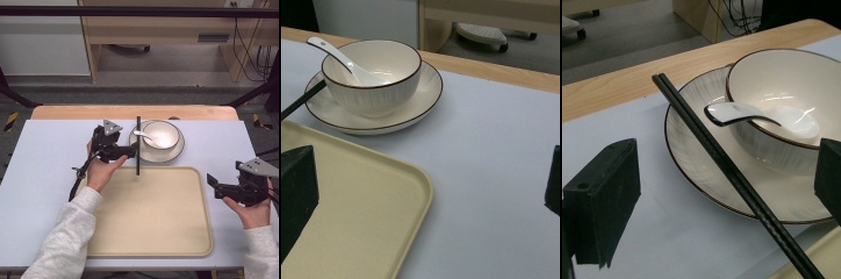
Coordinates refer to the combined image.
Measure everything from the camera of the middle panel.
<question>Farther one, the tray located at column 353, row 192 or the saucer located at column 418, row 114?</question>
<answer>The more distant is the saucer.</answer>
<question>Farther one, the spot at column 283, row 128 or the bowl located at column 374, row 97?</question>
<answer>The more distant is the spot at column 283, row 128.</answer>
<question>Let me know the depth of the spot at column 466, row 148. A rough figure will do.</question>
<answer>Somewhere near 29 centimeters.</answer>
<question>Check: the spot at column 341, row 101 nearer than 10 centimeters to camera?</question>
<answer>No.</answer>
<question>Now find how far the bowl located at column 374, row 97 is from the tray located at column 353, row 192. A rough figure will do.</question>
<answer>It comes to 10 centimeters.</answer>
